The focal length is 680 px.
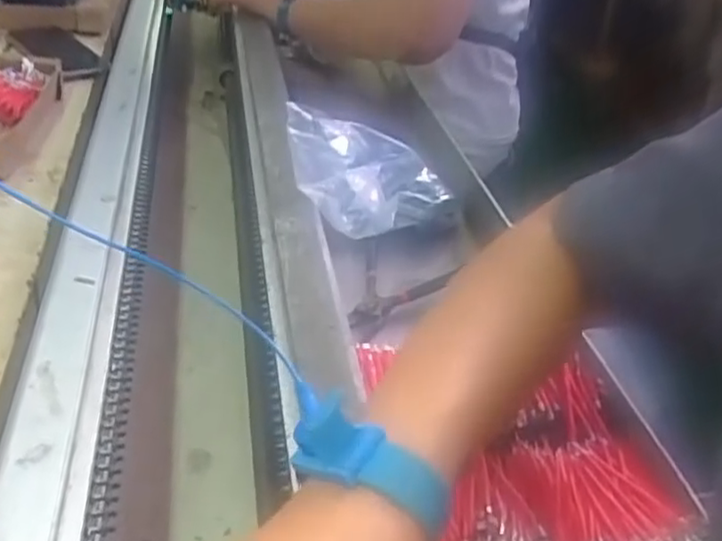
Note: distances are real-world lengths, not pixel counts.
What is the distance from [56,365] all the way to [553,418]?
0.985ft

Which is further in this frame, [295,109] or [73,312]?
[295,109]

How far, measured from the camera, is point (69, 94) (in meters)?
0.768

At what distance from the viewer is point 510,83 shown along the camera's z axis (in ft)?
3.948

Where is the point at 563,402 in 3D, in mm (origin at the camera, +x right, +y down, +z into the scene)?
(125, 82, 420)

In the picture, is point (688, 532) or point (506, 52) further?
point (506, 52)

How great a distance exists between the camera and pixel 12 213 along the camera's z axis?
22.52 inches

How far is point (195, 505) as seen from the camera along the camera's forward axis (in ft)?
1.513

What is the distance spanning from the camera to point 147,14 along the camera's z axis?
1040mm

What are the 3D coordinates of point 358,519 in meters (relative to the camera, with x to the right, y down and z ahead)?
(-0.001, 0.085, 0.232)

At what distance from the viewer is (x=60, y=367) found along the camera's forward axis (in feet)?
1.306

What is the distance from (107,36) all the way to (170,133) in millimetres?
234

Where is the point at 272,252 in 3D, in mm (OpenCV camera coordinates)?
(-66, -14, 508)

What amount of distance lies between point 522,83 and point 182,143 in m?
0.689

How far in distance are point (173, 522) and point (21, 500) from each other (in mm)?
140

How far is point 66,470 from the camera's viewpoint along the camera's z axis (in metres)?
0.348

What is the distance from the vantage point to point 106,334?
43.8 cm

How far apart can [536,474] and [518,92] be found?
3.234ft

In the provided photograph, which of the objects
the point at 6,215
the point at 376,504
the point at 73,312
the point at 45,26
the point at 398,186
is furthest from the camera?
the point at 45,26

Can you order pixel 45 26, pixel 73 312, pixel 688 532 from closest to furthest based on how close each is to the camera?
pixel 688 532
pixel 73 312
pixel 45 26

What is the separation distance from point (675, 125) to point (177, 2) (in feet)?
5.756

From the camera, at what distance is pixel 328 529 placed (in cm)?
23.2

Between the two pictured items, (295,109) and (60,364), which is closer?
(60,364)
